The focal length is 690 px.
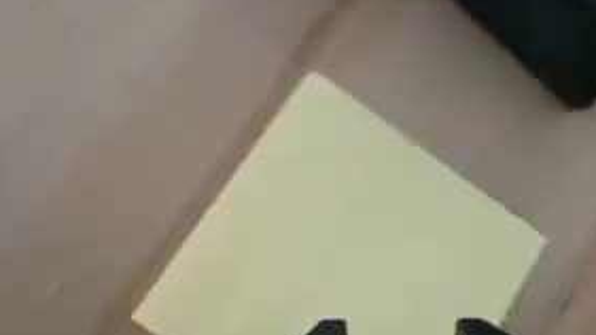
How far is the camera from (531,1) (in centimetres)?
19.4

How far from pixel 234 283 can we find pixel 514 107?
0.098 metres

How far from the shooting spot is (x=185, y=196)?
174 millimetres

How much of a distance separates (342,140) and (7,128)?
0.081m

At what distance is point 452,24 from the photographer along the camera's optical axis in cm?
20.1

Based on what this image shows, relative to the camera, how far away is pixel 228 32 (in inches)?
7.20

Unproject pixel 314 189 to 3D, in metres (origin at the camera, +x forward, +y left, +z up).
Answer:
(0.177, -0.005, -0.006)

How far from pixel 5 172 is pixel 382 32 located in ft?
0.341

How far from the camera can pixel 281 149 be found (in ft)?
0.578

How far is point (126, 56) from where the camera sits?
0.176 metres

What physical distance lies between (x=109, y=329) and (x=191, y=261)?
0.026 meters

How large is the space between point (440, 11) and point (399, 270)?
3.03 inches

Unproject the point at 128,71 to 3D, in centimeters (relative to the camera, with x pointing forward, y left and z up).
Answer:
(17.5, 4.2, 2.3)

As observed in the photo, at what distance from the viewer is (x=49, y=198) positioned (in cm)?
16.6

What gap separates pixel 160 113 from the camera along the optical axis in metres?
0.176

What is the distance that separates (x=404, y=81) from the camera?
19.4 cm

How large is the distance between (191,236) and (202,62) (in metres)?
0.045

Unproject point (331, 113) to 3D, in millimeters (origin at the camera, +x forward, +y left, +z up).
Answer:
(181, -9, 14)
